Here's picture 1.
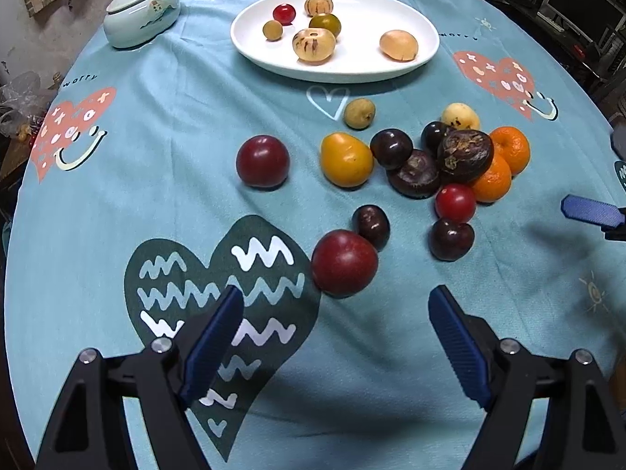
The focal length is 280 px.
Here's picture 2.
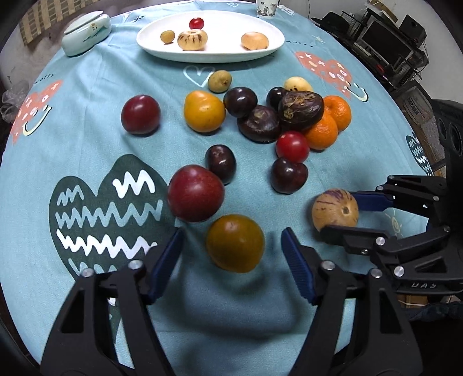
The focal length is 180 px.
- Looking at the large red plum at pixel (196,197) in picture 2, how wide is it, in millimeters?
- 37 millimeters
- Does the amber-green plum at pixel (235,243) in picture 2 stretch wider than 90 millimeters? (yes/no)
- No
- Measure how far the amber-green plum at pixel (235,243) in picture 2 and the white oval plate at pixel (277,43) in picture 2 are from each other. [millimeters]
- 299 millimeters
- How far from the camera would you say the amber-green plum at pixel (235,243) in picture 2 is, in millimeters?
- 101 millimeters
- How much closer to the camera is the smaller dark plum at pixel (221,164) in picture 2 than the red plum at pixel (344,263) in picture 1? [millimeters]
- 25 millimeters
